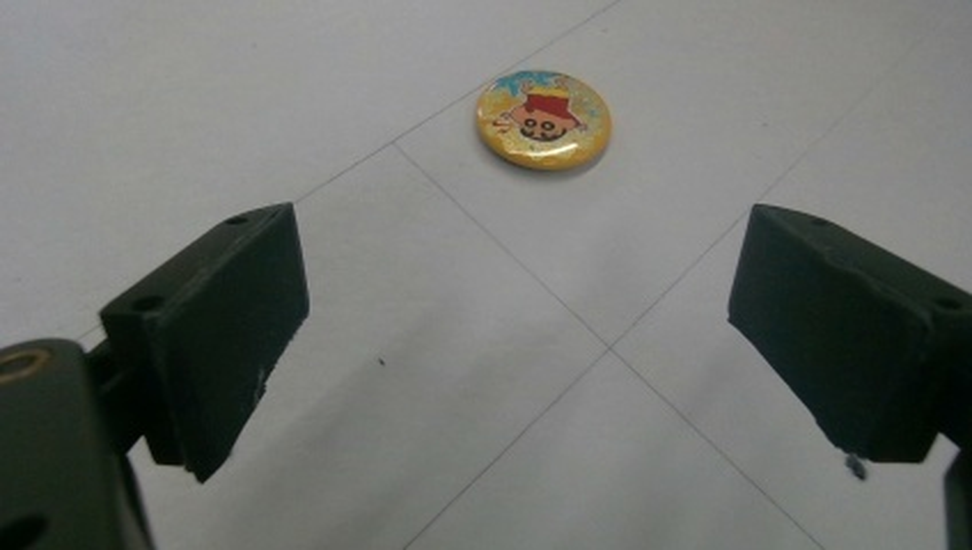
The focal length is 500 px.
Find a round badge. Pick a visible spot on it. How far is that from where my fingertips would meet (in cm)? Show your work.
Where the fingertips would meet: pixel (508, 253), depth ≈ 10.8 cm
Round badge: pixel (542, 111), depth ≈ 15.9 cm
Ahead = object depth − fingertip depth = 15.9 − 10.8 = 5.1 cm
Right of the fingertips ≈ 1.3 cm
Down from the fingertips ≈ -4.8 cm
Total distance = √(ahead² + right² + down²) = √(5.1² + 1.3² + (-4.8)²) = 7.1 cm
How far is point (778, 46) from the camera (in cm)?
18.7
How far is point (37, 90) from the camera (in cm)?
16.5
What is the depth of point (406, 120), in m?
0.165
